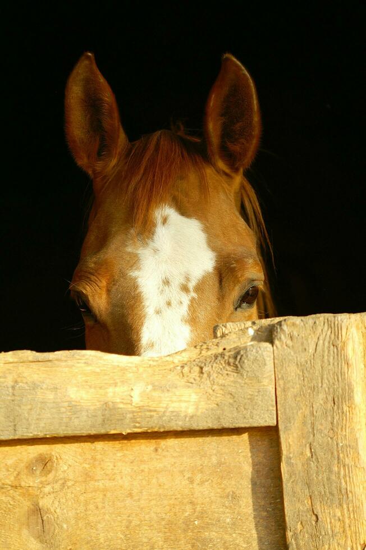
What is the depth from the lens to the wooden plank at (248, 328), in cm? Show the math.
Opposite edges: (217, 326), (291, 317)
Actual size across the view ~ 8.6 cm
Apparent size = sqrt((291 - 217)**2 + (326 - 317)**2) = 75 px
Focal length ~ 4630 px
Distance = focal length * actual size / apparent size = 4630 * 8.6 / 75 = 530.9 cm
